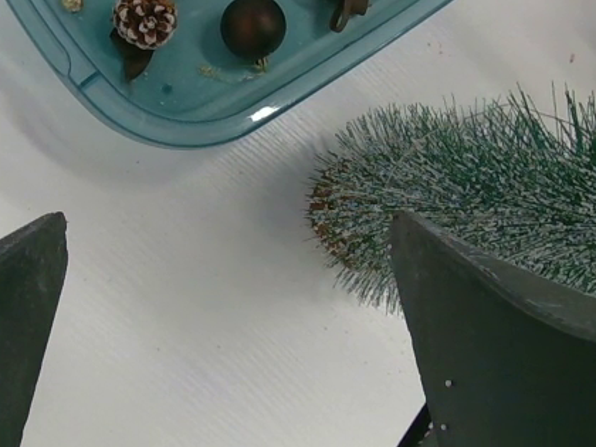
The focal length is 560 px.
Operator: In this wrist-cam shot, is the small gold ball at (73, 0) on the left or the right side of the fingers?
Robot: left
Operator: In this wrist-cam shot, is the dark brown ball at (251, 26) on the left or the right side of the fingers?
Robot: right
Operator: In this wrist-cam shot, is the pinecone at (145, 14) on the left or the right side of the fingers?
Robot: left
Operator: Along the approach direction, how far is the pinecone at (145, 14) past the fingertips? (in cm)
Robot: 23
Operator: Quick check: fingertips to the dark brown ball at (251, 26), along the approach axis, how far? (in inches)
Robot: 9
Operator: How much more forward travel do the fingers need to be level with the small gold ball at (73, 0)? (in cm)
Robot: 26
